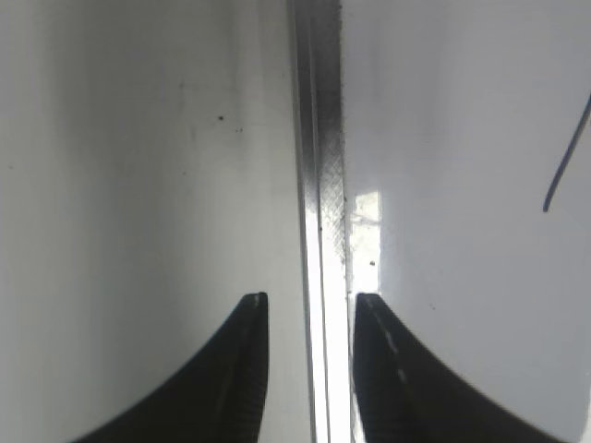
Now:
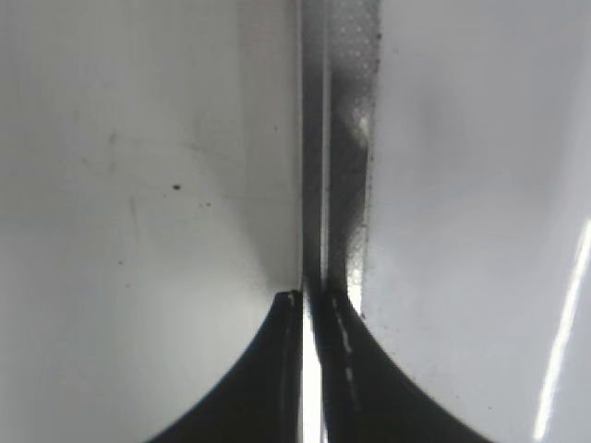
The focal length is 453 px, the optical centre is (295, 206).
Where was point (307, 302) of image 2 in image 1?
[307, 196]
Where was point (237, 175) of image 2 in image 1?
[260, 110]
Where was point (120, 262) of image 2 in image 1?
[181, 173]
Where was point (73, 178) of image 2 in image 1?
[155, 112]
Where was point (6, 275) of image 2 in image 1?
[106, 182]
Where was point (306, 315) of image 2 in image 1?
[306, 205]
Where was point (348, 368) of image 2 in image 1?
on the gripper
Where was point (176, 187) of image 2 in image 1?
[221, 118]
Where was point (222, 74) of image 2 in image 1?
[251, 41]
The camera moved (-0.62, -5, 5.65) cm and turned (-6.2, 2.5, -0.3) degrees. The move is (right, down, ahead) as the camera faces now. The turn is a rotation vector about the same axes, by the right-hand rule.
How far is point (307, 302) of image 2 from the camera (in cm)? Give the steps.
Same point in image 1: (307, 196)
Lens distortion: small
With the camera's turn undone = (307, 196) rotated by (6.2, -2.5, 0.3) degrees = (287, 147)
Parallax in y = 147 - 302 = -155 px
Pixels from centre = 147 - 206 = -59 px
Depth = (focal length * move down - pixels from centre * move ahead) / parallax = (453 * (-5) - (-59) * 5.65) / (-155) = (-2265 - (-333.35)) / (-155) = -1931.65 / (-155) = 12.5 cm
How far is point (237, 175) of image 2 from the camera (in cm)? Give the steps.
Same point in image 1: (260, 110)
Lens distortion: small
With the camera's turn undone = (260, 110) rotated by (6.2, -2.5, 0.3) degrees = (239, 57)
Parallax in y = 57 - 175 = -118 px
Pixels from centre = 57 - 206 = -149 px
Depth = (focal length * move down - pixels from centre * move ahead) / parallax = (453 * (-5) - (-149) * 5.65) / (-118) = (-2265 - (-841.85)) / (-118) = -1423.15 / (-118) = 12.1 cm
